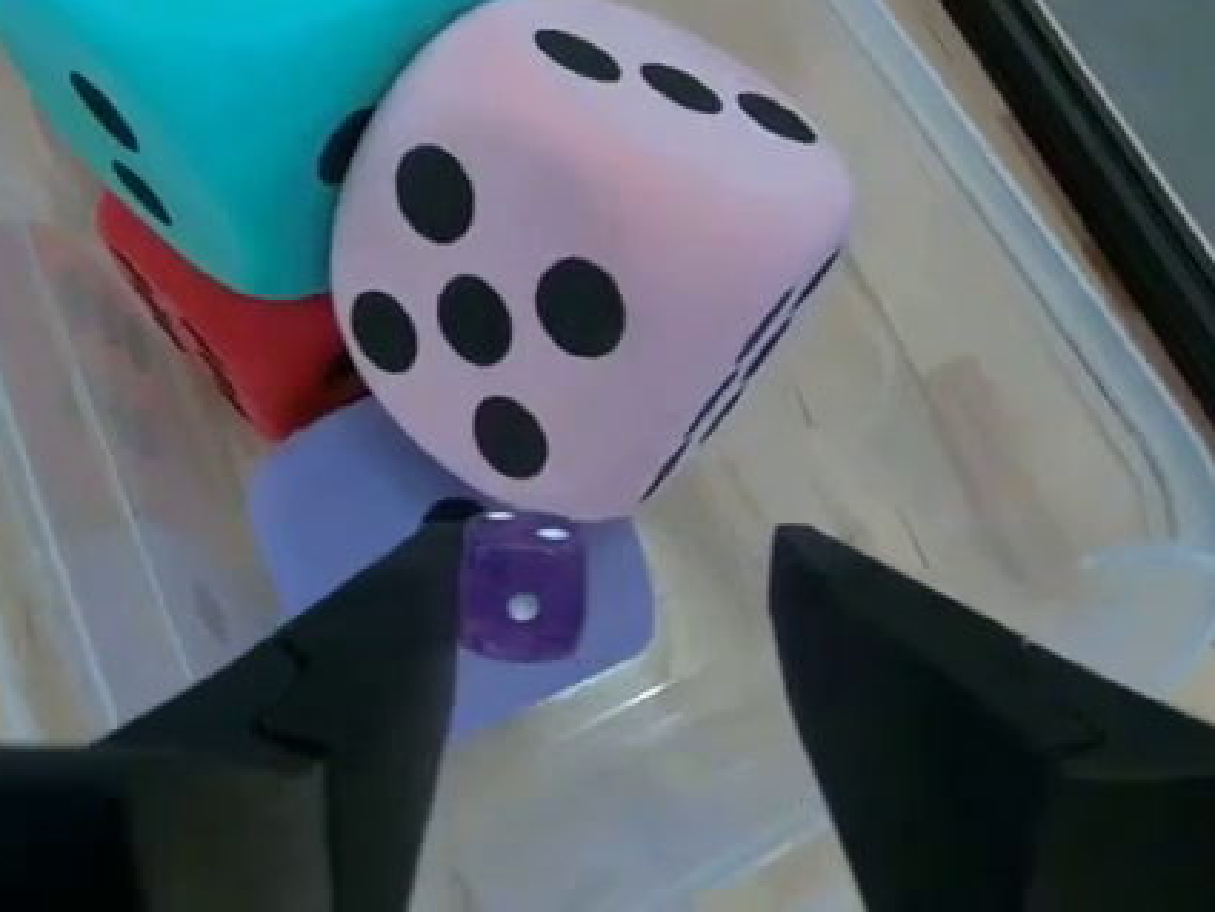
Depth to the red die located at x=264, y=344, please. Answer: 0.221m.
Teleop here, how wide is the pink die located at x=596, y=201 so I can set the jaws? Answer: 0.079m.
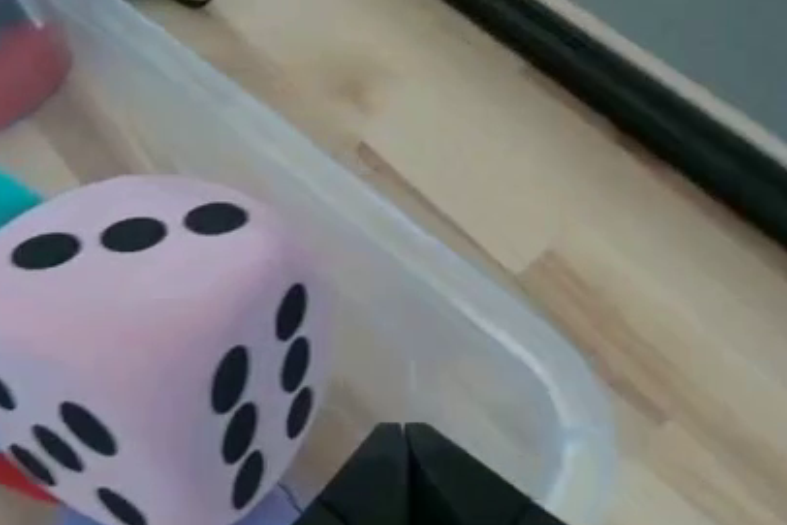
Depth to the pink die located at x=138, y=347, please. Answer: 0.139m.
